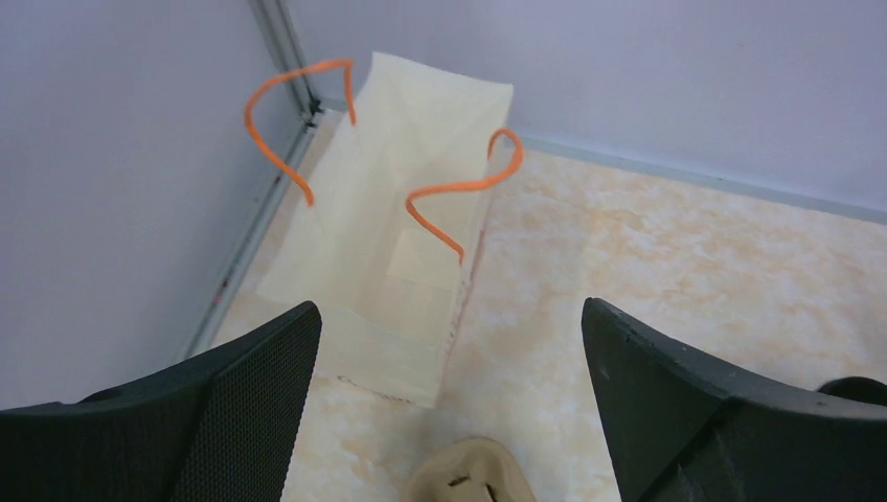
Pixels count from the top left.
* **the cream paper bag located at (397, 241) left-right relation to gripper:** Left.
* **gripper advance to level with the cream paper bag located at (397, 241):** 30.5 centimeters.
